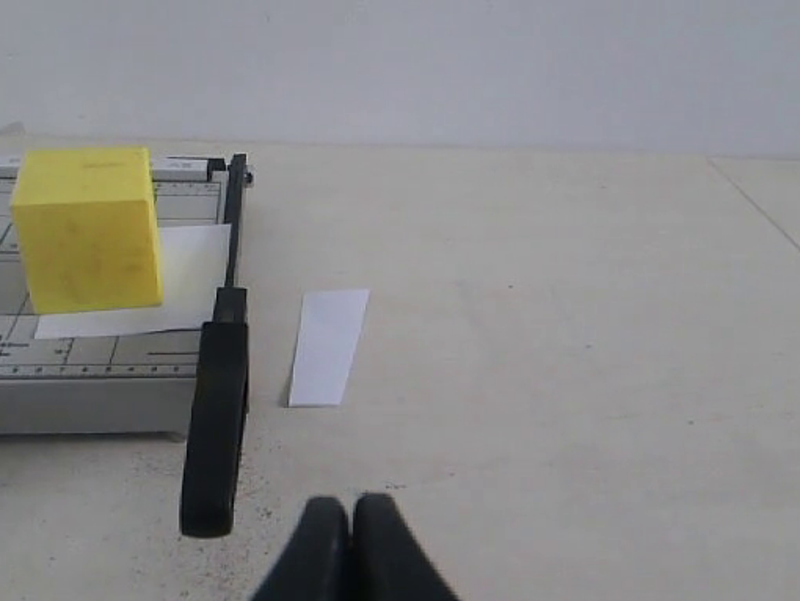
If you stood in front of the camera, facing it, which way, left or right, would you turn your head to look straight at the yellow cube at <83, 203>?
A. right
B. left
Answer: A
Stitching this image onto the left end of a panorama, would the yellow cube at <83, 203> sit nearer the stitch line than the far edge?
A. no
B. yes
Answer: A
